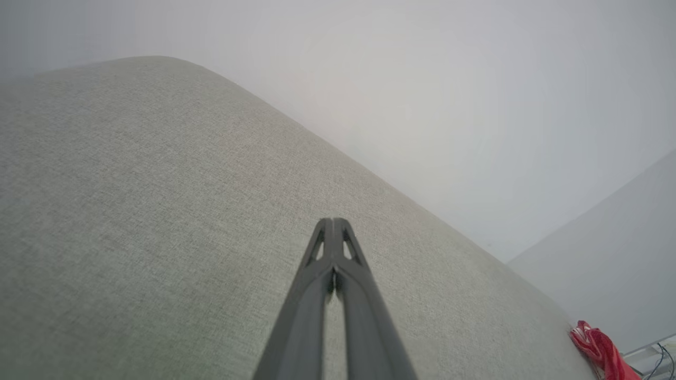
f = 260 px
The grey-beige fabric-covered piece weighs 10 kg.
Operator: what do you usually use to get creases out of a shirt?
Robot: an iron
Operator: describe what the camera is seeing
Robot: A gripper points toward a large grey-beige textured fabric surface in front of a plain pale wall, with something red and some cables at the lower right.
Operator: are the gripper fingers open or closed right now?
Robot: closed, tips together
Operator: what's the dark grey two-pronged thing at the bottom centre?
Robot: It's the gripper, with its two fingers meeting at the tips.
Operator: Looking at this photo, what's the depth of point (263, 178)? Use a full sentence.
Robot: The distance between the lens and point (263, 178) is 268 millimetres.
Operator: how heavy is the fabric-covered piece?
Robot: 10 kg
